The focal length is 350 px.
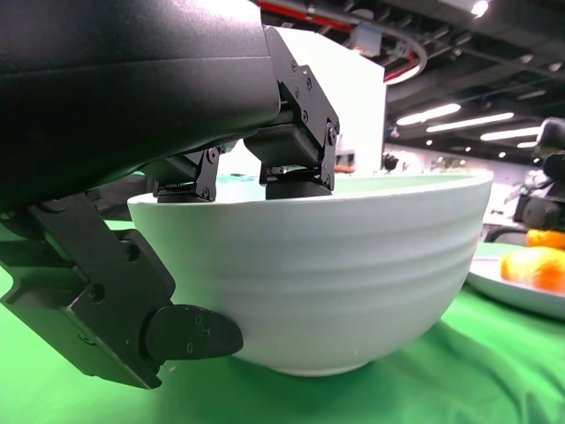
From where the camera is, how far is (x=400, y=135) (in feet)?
18.375

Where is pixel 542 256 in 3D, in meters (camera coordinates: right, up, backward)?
(0.257, -0.045, -0.345)

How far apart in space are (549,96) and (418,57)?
2.227 meters

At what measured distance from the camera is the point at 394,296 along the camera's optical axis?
13.1 centimetres

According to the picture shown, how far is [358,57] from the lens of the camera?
7.867ft

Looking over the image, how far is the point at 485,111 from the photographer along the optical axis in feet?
17.866

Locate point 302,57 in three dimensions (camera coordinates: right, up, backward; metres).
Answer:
(0.083, 0.939, -2.093)

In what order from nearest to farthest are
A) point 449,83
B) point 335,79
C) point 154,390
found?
point 154,390 → point 335,79 → point 449,83

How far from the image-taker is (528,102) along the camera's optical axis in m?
5.402

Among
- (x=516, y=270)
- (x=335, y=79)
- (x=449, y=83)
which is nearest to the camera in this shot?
(x=516, y=270)

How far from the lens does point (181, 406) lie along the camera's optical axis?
0.149m

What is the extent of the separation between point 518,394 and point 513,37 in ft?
17.379

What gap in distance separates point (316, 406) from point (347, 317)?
5.8 cm

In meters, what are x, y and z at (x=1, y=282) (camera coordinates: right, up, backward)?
(-0.218, -0.053, -0.259)

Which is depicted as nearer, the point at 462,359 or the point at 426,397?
the point at 426,397

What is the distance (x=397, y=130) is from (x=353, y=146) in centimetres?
434.9

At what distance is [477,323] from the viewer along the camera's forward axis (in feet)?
0.935

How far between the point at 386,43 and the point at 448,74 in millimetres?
1088

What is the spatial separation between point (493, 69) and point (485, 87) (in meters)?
0.561

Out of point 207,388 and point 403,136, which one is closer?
point 207,388

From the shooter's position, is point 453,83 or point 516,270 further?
point 453,83

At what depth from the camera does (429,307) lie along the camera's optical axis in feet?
0.469

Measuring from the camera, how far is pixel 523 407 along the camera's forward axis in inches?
6.85
